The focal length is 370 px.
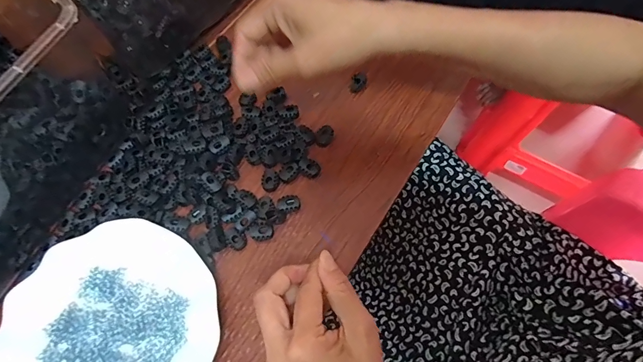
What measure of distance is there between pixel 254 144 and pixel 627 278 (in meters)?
0.467

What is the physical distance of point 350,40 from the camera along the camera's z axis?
0.282m

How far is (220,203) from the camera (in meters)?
0.349

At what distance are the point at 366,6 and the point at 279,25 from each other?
0.221 ft

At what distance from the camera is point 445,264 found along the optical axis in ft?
1.572

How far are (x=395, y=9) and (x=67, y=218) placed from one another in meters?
0.357

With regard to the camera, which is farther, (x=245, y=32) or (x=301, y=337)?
(x=245, y=32)

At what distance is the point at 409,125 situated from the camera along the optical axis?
1.294 ft

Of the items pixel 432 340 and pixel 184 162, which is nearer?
pixel 184 162

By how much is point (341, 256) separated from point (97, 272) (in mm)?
225

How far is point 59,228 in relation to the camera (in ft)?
1.177

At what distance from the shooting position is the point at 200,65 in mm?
431

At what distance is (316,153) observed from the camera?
38.5 centimetres

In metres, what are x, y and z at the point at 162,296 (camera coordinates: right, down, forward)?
(-0.141, 0.103, 0.329)

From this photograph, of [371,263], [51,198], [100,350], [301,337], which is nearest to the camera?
[301,337]

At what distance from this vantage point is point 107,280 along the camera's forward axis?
0.337 meters

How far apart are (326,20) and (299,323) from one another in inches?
8.58

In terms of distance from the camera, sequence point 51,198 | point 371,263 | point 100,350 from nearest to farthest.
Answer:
point 100,350 < point 51,198 < point 371,263

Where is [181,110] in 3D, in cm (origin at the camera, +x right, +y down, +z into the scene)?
(-15.4, -7.8, 40.7)

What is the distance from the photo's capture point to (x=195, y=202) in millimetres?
365

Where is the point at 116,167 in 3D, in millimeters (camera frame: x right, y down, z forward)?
(-212, -14, 384)

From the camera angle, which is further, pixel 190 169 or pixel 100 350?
pixel 190 169

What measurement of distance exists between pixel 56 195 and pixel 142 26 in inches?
7.48
